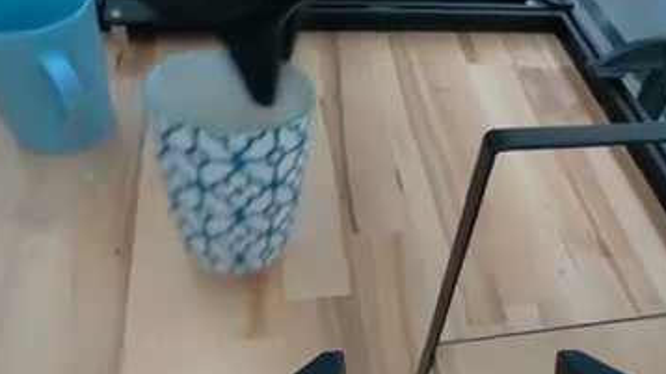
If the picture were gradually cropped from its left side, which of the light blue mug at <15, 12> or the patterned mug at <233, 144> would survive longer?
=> the patterned mug
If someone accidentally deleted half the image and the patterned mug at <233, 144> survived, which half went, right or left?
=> right
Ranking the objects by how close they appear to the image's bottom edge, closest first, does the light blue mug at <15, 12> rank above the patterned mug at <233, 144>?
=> no
